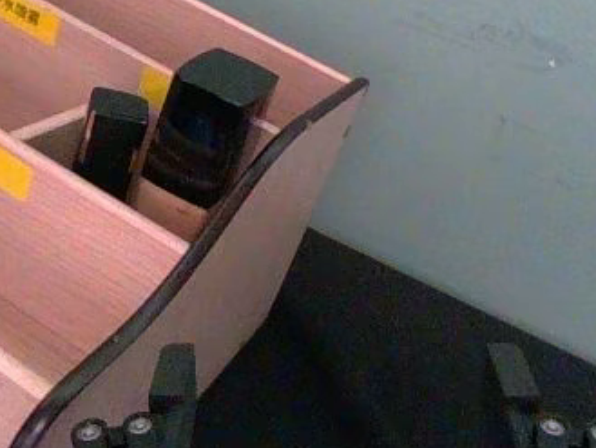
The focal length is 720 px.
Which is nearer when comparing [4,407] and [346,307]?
[4,407]

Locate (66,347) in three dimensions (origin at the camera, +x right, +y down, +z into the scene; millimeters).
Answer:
(-79, 41, 250)

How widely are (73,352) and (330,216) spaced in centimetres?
23.2

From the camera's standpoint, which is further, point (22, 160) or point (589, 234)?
point (589, 234)

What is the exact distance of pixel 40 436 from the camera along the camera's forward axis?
6.73 inches

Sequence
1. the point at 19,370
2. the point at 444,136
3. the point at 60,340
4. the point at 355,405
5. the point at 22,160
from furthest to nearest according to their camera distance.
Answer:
the point at 444,136, the point at 355,405, the point at 60,340, the point at 22,160, the point at 19,370

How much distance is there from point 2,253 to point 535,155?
0.283m

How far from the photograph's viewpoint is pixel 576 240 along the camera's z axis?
414 mm

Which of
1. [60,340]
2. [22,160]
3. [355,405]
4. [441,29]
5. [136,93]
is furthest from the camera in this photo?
[441,29]

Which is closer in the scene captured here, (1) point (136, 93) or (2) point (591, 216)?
(1) point (136, 93)

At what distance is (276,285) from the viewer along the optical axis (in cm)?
34.8

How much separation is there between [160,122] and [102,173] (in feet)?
0.108

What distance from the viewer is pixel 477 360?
405mm

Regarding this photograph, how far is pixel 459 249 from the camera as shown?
0.439 meters

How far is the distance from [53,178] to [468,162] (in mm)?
256

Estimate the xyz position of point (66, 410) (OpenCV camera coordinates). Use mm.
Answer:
(-55, 44, 176)

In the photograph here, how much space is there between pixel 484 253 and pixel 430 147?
7.4cm

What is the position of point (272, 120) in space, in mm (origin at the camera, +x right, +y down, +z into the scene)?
(-11, -46, 315)

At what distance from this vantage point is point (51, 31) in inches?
11.04

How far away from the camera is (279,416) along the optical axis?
1.066ft

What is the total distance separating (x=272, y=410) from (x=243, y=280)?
7.9 cm

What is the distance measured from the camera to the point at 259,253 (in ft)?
0.912

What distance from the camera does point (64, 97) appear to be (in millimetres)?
290
